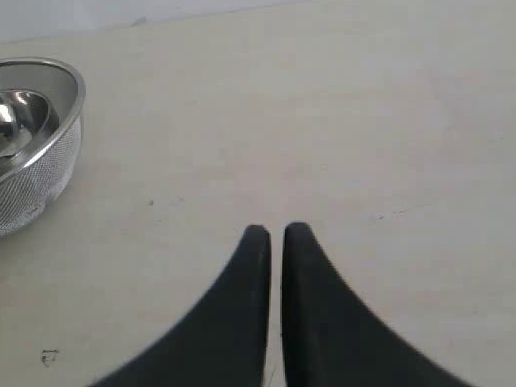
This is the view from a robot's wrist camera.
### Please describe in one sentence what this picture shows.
The picture shows a pale, lightly marked tabletop with a silver metal mesh basket holding a shiny metal object at the left edge, and two dark gripper fingers reaching in from the bottom.

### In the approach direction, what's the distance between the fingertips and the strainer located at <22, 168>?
about 18.7 centimeters

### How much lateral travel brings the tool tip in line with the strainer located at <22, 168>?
left 16.1 centimeters

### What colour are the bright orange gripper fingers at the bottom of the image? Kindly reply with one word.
Black

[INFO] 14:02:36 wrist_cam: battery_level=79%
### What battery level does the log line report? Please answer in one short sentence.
The reported battery level is 79%.

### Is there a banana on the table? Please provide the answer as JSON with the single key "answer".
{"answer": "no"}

